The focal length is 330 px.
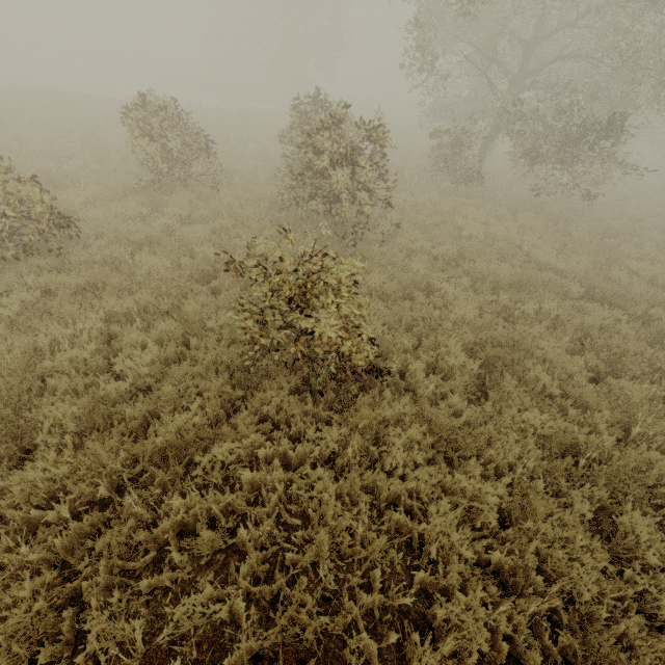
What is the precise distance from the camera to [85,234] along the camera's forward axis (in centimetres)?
735

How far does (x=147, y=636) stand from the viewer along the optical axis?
2770 mm

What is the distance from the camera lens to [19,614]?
93.7 inches

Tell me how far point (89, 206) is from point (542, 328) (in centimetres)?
1117

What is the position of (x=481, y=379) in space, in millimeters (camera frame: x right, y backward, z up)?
(2510, -5598, -796)

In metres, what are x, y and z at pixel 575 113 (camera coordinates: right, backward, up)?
(7.53, -10.32, 6.79)

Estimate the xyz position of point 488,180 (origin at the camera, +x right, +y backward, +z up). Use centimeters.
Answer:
(786, -1670, 765)

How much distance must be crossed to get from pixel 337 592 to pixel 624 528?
10.5 ft

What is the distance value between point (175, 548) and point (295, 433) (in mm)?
1708

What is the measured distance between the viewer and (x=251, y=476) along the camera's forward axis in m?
3.66

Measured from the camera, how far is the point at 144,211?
8.45m

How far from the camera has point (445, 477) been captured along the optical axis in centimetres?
405

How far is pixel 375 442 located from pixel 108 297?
189 inches

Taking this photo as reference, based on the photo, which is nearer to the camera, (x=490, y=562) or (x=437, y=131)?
(x=490, y=562)

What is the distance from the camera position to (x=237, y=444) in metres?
3.75

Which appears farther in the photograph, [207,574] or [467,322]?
[467,322]

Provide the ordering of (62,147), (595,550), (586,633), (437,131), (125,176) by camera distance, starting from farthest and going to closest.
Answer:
(437,131) > (62,147) > (125,176) > (595,550) > (586,633)

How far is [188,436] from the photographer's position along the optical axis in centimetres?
367

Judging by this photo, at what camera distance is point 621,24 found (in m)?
10.7

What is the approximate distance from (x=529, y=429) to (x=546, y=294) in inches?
158

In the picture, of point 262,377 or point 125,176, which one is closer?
point 262,377

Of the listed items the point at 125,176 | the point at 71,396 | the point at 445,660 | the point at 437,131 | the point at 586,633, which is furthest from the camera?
the point at 437,131
